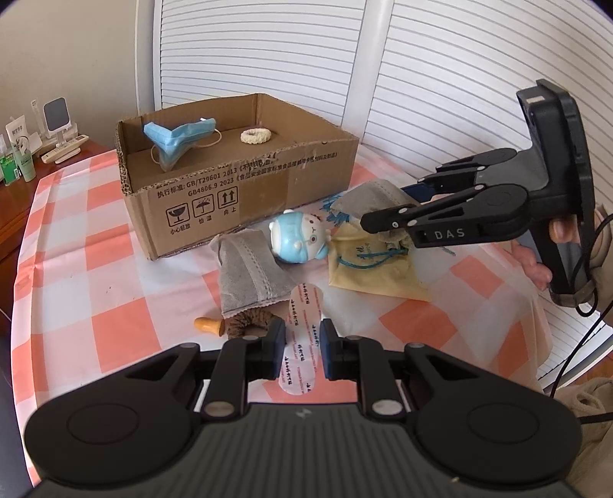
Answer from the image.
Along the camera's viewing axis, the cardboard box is 9.5 inches out.
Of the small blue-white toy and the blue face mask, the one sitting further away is the blue face mask.
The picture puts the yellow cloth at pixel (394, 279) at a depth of 9.9 inches.
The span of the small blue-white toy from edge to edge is 2.1 inches.
